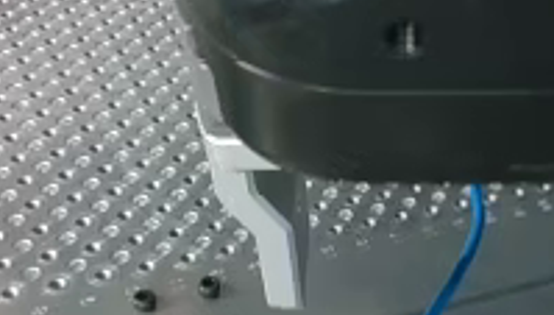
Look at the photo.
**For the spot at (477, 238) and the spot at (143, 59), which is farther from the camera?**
spot at (143, 59)

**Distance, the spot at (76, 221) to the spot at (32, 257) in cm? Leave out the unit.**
3.2

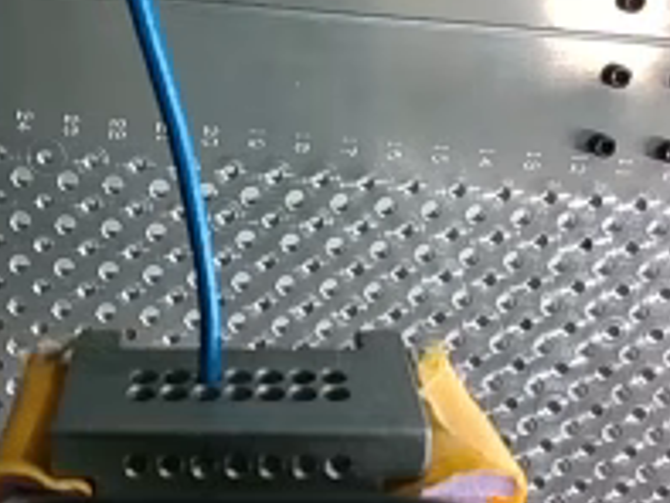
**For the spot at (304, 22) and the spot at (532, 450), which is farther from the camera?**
spot at (532, 450)

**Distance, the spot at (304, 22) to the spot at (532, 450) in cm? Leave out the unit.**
23.0

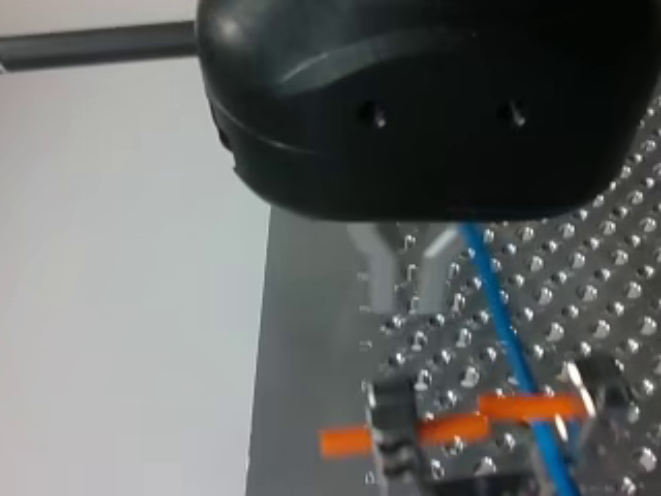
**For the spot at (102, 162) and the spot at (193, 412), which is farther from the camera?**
spot at (102, 162)

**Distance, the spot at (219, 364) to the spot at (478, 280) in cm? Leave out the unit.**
13.1

